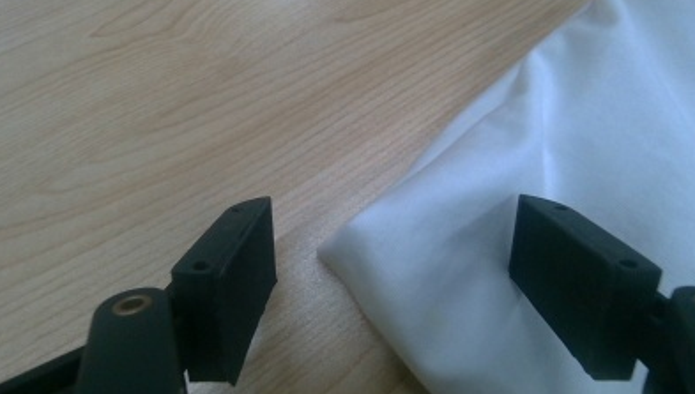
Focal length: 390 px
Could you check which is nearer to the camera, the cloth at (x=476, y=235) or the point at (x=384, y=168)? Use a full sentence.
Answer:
Between the cloth at (x=476, y=235) and the point at (x=384, y=168), the one that comes first in depth is the cloth at (x=476, y=235).
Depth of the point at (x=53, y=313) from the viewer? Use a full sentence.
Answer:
From the lens, the point at (x=53, y=313) is about 10.8 centimeters away.
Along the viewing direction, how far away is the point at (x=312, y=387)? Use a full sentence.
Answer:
The camera is separated from the point at (x=312, y=387) by 10.4 centimeters.
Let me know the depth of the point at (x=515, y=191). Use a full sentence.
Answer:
From where the picture was taken, the point at (x=515, y=191) is about 10.3 centimeters away.
